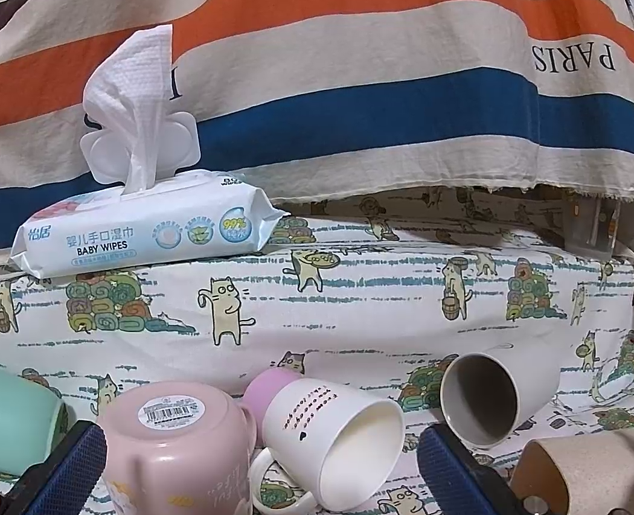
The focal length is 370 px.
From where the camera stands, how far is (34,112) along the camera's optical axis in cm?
25.7

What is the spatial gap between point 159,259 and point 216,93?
0.17m

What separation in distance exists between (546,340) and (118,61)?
1.606ft

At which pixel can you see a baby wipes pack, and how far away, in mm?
[140,228], 245 mm

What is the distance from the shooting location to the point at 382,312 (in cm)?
29.7

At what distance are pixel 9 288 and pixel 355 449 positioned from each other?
31.4 centimetres

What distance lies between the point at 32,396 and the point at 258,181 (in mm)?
293

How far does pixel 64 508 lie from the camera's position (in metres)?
0.06

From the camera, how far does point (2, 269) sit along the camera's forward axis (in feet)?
0.83

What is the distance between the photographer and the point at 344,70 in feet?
1.06

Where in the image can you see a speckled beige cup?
(593, 473)

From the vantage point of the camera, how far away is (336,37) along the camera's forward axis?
1.027 ft

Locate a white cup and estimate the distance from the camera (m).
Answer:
[494,397], 0.315 m

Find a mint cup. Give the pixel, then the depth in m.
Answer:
[2,427], 0.182 m

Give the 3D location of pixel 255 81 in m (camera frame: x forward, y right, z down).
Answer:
(0.323, -0.052, -0.170)

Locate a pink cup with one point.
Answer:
[180,482]

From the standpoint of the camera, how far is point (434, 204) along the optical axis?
488mm

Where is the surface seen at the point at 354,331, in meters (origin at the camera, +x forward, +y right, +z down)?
(0.291, 0.030, 0.058)

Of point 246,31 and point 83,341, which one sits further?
point 246,31

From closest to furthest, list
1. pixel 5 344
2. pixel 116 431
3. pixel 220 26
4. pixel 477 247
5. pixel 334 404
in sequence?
pixel 116 431, pixel 334 404, pixel 5 344, pixel 220 26, pixel 477 247

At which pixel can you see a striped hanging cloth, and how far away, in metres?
[322,65], 0.321 metres

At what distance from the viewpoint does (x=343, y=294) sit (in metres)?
0.29

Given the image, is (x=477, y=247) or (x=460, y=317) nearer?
(x=460, y=317)
